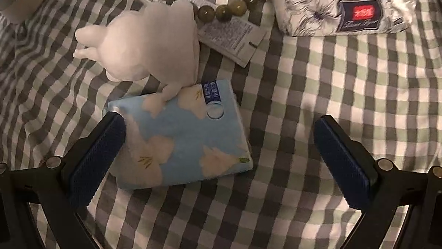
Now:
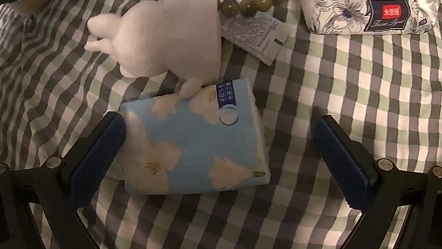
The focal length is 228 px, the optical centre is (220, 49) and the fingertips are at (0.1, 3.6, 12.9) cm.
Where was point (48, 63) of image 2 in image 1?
[40, 69]
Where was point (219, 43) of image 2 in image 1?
[197, 48]
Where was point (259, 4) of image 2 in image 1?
[234, 10]
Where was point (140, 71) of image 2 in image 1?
[125, 75]
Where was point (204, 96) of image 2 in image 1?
[191, 93]
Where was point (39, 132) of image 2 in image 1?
[32, 134]
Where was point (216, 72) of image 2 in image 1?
[194, 75]
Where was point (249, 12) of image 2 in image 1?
[225, 17]
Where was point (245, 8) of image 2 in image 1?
[221, 14]
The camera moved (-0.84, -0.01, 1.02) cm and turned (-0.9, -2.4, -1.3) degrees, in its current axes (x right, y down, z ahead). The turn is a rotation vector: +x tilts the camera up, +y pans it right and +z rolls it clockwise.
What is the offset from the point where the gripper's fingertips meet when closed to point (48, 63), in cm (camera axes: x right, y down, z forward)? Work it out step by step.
Match in image 1: (40, 69)
Lens distortion: too large to triangulate
Depth ≈ 14.7 cm
Right of the camera ≈ -14.1 cm
Down from the camera ≈ 1.1 cm
Offset = (right, down, depth) - fingertips = (-14.1, 1.1, 14.7) - (0.1, 3.6, 12.9) = (-14.2, -2.5, 1.8) cm
Between the fingers? no
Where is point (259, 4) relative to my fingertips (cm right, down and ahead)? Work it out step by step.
Match in image 1: (234, 10)
Lens distortion: too large to triangulate
Depth ≈ 14.8 cm
Right of the camera = (x - centre x) · depth / focal length = (259 - 220) · 14.8 / 228 = 2.5 cm
Down from the camera = (y - centre y) · depth / focal length = (4 - 49) · 14.8 / 228 = -2.9 cm
Offset = (right, down, depth) - fingertips = (2.5, -2.9, 14.8) - (0.1, 3.6, 12.9) = (2.4, -6.5, 1.9) cm
Between the fingers? no
